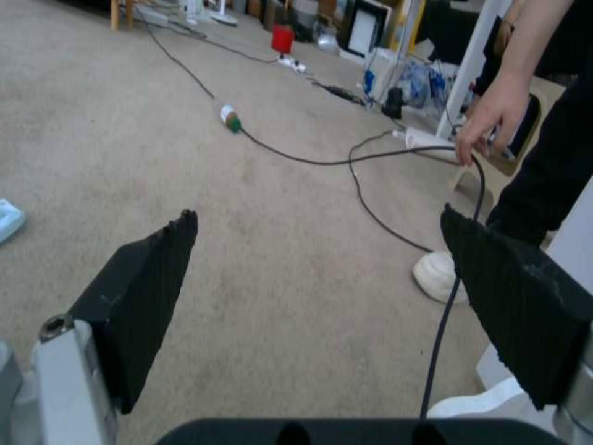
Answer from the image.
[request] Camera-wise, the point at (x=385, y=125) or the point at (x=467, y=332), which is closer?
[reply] the point at (x=467, y=332)
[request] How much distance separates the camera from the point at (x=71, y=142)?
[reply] 78.0 cm
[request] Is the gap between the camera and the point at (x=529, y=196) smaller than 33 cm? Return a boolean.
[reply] false
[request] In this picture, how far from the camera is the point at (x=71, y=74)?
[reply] 108.4 cm
